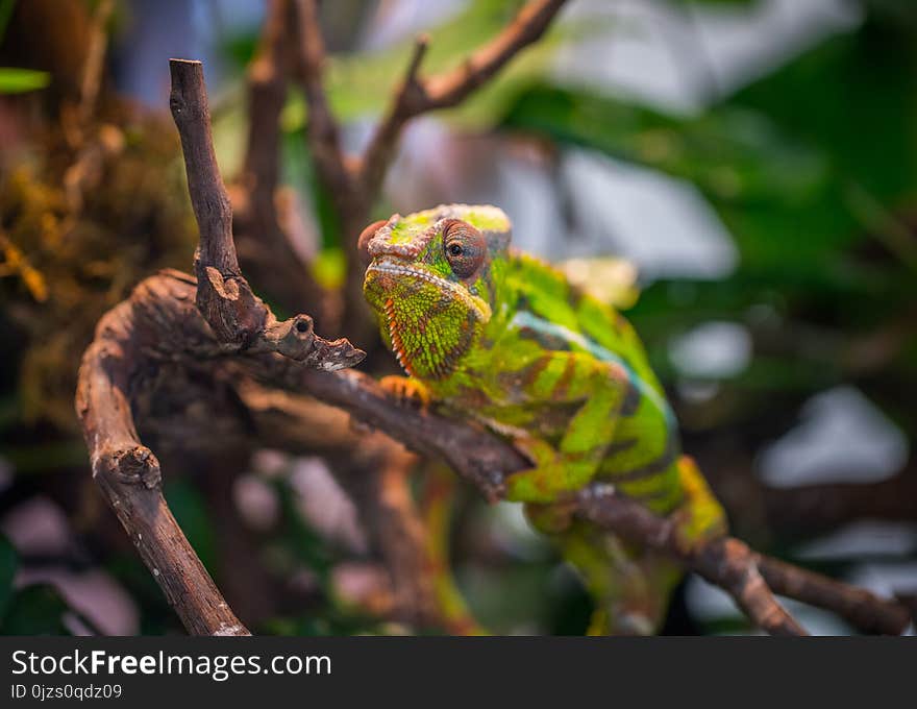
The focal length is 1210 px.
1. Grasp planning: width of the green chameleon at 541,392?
Looks like 5.4 cm.
